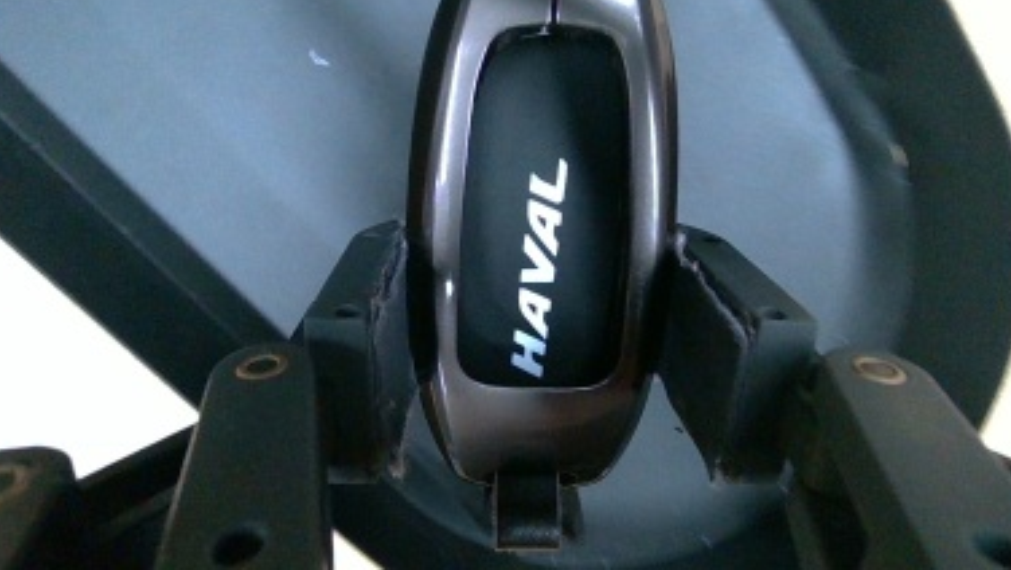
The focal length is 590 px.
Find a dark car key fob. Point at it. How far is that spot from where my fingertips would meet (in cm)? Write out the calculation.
Where the fingertips would meet: at (531, 281), depth ≈ 11.2 cm
Dark car key fob: at (539, 205), depth ≈ 7.9 cm
Forward = object depth − fingertip depth = 7.9 − 11.2 = -3.3 cm
Right of the fingertips ≈ -0.2 cm
Down from the fingertips ≈ -1.2 cm
Distance = √(forward² + right² + down²) = √((-3.3)² + (-0.2)² + (-1.2)²) = 3.5 cm
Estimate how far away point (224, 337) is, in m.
0.13
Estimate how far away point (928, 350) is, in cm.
14.5
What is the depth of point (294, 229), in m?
0.13
